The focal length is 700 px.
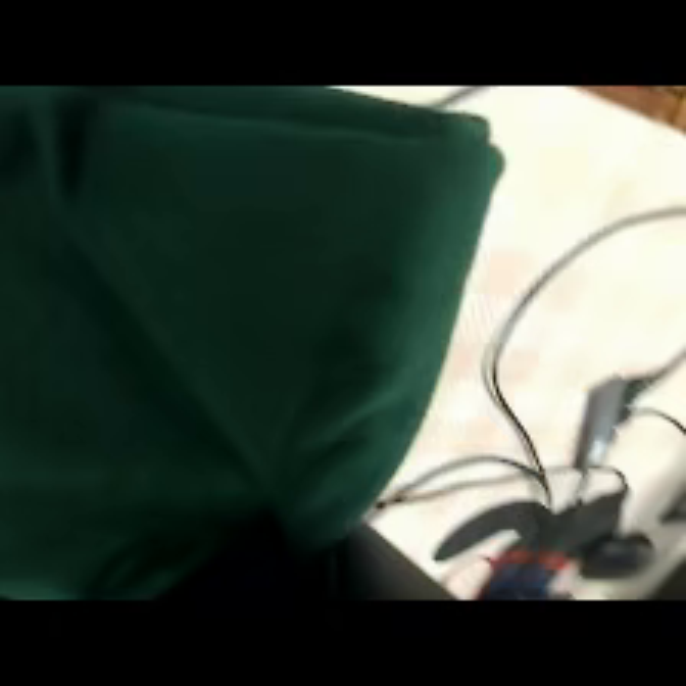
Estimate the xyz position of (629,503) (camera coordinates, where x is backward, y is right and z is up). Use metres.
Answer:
(-0.908, 0.428, -0.157)

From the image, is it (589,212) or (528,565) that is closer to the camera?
(589,212)

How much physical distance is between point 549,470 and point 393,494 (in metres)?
0.221

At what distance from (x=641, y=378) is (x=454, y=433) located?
0.857 ft

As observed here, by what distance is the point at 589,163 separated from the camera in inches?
20.43

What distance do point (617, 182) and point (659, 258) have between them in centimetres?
12.7

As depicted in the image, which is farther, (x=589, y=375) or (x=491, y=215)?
(x=589, y=375)

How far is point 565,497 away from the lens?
797 mm

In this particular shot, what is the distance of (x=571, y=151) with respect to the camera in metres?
0.502

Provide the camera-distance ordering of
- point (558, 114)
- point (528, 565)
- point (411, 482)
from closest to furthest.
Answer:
point (558, 114) < point (411, 482) < point (528, 565)

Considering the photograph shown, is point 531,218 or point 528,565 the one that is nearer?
point 531,218

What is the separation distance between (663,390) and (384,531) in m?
0.379

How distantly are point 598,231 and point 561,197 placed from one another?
0.218 ft

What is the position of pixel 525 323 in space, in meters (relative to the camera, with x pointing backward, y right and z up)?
(-0.581, 0.189, 0.049)

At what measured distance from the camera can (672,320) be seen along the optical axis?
707 millimetres

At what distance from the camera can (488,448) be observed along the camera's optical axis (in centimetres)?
65.8

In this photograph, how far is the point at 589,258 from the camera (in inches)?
22.90

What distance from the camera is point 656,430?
0.829 metres

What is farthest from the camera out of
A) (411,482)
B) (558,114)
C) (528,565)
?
(528,565)

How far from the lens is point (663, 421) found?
82.7 cm

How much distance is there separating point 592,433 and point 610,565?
0.337 meters

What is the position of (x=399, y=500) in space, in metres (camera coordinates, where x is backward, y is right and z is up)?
(-0.628, 0.092, -0.106)

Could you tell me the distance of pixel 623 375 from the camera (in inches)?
28.15
